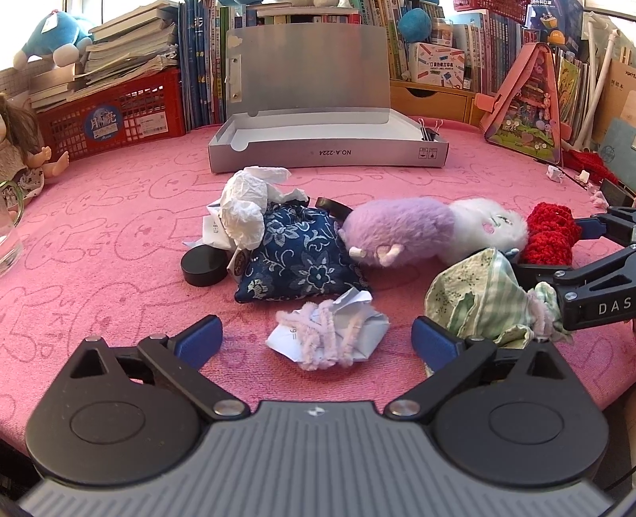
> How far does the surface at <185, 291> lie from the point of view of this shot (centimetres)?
17.9
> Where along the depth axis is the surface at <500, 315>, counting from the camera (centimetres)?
11.1
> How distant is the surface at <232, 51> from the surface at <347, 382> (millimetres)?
574
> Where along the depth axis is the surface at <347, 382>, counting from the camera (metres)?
0.132
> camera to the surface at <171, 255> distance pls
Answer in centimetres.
20.7
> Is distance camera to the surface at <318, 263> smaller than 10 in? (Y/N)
Y
